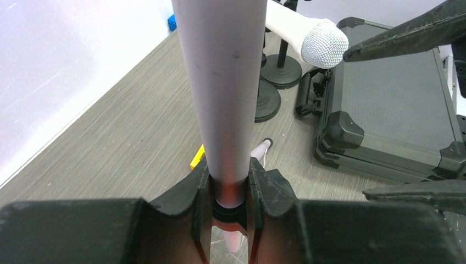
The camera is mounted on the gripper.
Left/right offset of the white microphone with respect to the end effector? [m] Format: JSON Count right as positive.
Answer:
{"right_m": 0.088}
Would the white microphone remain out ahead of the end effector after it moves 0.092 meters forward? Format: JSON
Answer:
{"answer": true}
